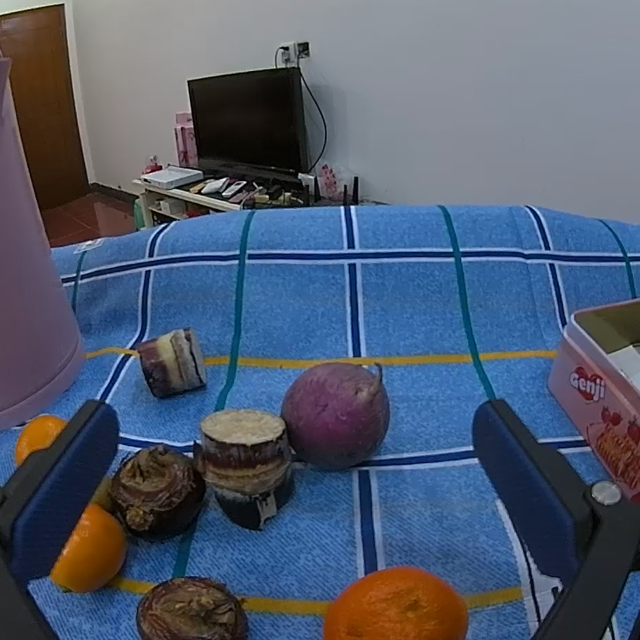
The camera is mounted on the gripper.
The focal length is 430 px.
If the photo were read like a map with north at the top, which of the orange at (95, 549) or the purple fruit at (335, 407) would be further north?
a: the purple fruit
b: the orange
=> a
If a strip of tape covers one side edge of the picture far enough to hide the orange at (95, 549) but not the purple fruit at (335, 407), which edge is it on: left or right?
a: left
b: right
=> a
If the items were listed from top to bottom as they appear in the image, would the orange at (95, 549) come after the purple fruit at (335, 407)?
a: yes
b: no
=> a
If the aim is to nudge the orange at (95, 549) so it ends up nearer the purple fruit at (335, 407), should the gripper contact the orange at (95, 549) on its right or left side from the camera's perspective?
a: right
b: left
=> b
